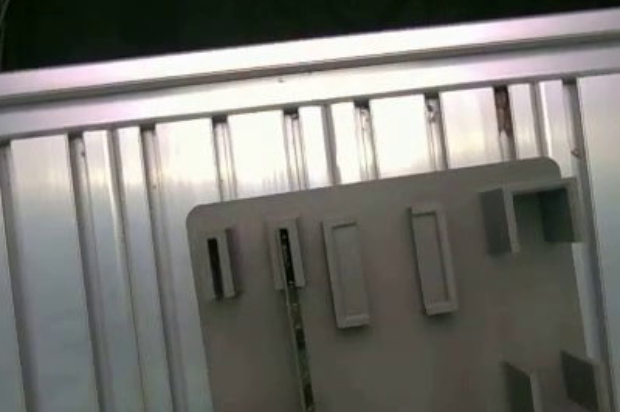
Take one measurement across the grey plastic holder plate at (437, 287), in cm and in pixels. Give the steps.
Real size ≈ 20.4 cm
Opposite edges: (215, 403), (583, 349)
Apparent size = √((583 - 215)² + (403 - 349)²) = 372 px
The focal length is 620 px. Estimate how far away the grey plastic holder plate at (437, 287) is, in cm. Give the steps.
Distance from the camera = focal length × real size / apparent size = 620 × 20.4 / 372 = 34.0 cm
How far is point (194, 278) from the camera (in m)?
0.332
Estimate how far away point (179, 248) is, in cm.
33.9
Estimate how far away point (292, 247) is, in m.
0.311
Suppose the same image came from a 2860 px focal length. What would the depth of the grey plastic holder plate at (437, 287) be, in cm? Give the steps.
Distance from the camera = focal length × real size / apparent size = 2860 × 20.4 / 372 = 156.8 cm
